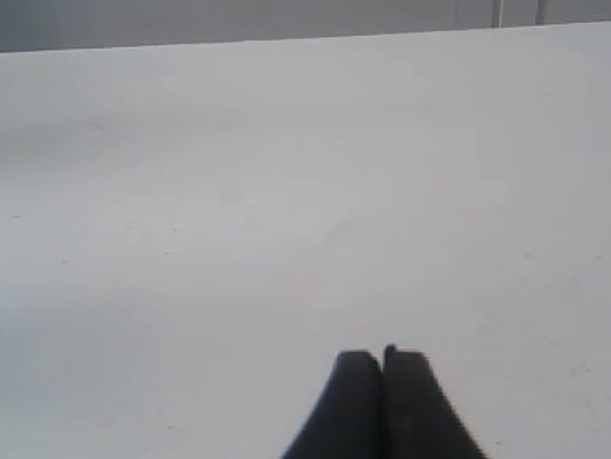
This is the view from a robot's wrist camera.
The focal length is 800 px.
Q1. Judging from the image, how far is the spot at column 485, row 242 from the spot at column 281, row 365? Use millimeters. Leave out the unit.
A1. 145

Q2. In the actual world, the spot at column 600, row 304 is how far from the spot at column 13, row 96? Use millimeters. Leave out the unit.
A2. 487

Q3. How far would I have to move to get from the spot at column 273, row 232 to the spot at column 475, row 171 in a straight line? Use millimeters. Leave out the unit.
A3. 145

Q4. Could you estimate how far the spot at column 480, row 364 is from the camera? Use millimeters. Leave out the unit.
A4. 359

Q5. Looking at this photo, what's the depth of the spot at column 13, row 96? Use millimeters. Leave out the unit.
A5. 660

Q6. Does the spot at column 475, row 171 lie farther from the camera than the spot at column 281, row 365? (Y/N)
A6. Y

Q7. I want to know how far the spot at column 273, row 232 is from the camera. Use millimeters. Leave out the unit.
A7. 463

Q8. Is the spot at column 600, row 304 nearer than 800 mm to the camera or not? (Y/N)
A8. Y

